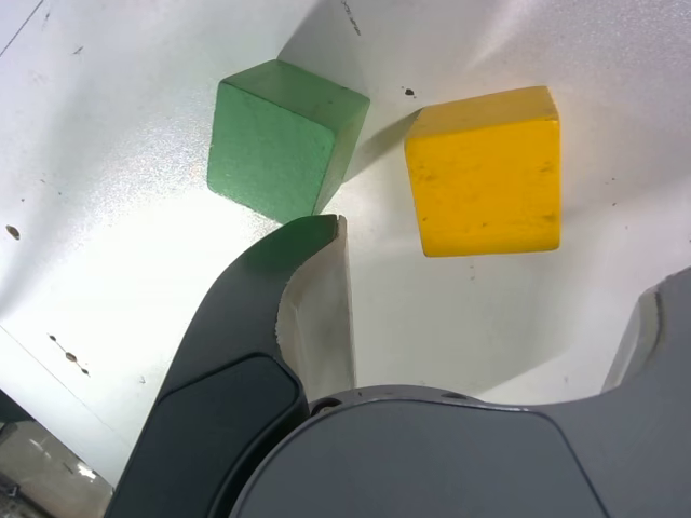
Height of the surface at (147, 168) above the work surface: 0.0 in
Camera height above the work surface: 6.1 in
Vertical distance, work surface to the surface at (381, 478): 5.0 in
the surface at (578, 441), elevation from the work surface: 4.6 in
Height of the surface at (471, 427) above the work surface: 4.6 in
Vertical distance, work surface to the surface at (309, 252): 3.1 in
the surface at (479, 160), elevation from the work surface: 1.6 in
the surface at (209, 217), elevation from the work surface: 0.0 in
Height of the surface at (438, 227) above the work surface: 1.7 in
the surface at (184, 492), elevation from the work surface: 5.3 in
